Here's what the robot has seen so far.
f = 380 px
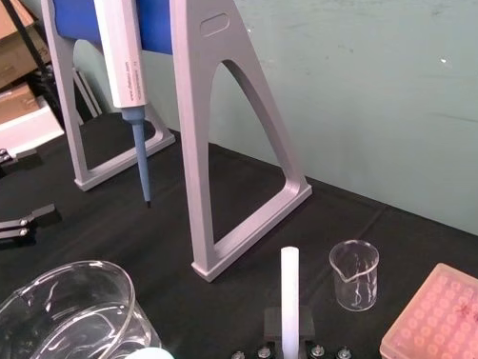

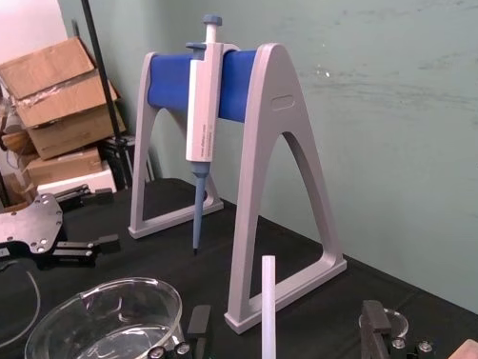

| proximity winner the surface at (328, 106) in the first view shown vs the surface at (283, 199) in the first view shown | the surface at (283, 199) in the first view shown |
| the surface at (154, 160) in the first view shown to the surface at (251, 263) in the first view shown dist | 0.279 meters |
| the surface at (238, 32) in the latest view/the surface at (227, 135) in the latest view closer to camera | the surface at (238, 32) in the latest view |
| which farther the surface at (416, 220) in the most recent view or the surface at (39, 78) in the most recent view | the surface at (39, 78) in the most recent view |
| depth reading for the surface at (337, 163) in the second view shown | 0.806 meters |
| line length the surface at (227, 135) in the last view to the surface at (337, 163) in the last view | 0.443 meters |
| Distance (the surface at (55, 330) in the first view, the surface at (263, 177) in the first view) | 0.302 meters |
